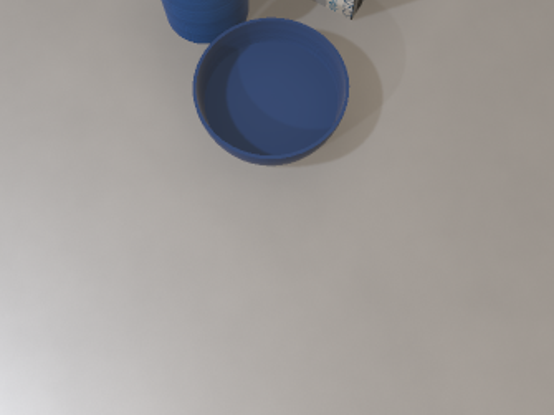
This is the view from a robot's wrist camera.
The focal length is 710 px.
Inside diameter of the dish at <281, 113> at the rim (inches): 3 inches
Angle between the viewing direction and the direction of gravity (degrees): 17°
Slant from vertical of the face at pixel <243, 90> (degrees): 90°
